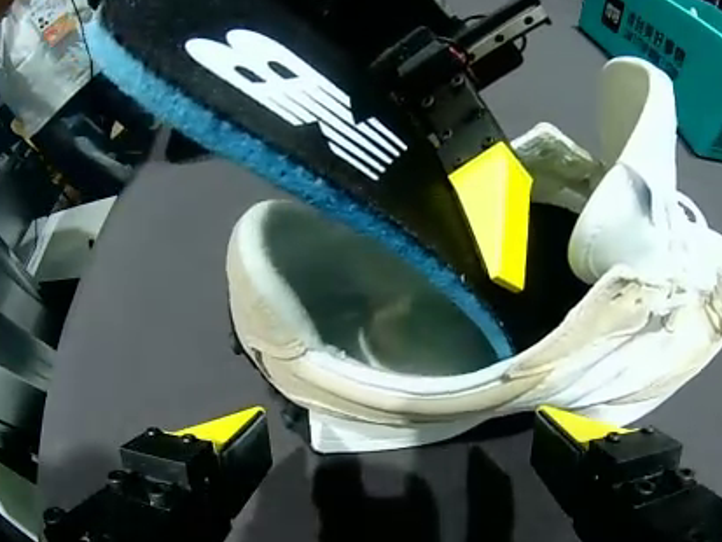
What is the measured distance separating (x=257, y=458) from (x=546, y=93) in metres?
0.41

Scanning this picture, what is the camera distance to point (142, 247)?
0.28m

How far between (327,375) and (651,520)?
3.71 inches

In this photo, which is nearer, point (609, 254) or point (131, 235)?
point (609, 254)

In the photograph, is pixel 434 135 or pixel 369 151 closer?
pixel 369 151

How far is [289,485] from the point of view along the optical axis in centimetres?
16.7

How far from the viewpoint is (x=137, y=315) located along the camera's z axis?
238 mm

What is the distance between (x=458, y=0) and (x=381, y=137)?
681mm

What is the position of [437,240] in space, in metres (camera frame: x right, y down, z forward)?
(0.017, -0.007, 0.082)

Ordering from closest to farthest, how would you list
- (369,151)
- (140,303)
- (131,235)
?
(369,151), (140,303), (131,235)

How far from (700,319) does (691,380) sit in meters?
0.07

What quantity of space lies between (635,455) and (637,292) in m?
0.05

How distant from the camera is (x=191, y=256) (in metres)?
0.26

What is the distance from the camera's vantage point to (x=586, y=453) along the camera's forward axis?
68 mm

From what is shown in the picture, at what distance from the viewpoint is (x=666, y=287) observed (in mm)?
94

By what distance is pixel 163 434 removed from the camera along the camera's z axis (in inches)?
3.00

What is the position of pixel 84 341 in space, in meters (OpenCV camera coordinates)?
(-0.222, 0.053, 0.231)

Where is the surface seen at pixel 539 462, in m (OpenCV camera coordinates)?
(0.054, 0.060, 0.094)

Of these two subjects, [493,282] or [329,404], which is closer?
[493,282]

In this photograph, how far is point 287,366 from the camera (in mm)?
113

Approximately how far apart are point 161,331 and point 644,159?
27.0 cm

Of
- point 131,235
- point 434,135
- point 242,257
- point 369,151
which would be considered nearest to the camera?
point 369,151

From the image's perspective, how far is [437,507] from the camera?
0.15 metres
